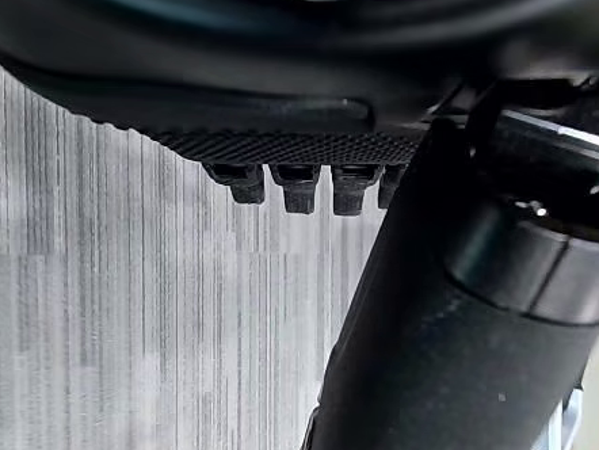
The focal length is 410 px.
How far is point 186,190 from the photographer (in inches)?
29.90

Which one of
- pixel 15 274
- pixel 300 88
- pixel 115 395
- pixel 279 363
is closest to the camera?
pixel 300 88

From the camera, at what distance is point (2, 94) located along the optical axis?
54.7 cm

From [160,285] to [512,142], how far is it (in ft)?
2.384

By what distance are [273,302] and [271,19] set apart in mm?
923

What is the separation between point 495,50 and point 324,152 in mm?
58

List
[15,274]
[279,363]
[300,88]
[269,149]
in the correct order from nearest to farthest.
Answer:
[300,88]
[269,149]
[15,274]
[279,363]

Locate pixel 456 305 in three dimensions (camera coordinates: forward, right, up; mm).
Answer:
(65, 26, -13)

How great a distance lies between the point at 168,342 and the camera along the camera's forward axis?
2.431 feet

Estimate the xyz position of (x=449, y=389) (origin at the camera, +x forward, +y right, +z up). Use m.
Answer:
(0.070, 0.027, -0.029)

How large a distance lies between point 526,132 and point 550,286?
2.4 cm

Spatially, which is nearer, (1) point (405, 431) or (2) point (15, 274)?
(1) point (405, 431)

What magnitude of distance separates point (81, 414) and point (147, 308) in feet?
0.571

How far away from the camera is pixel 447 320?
67 mm

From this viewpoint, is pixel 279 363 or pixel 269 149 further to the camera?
pixel 279 363

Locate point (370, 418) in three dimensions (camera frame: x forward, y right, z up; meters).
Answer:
(0.078, 0.014, -0.038)

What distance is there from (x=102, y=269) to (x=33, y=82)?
0.644 m

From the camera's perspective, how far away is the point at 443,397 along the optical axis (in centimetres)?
7.1

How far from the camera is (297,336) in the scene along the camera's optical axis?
1016mm

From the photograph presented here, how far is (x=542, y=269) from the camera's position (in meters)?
0.058

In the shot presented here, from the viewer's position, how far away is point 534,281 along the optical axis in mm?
60

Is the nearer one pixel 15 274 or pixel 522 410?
pixel 522 410

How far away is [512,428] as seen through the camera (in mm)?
71
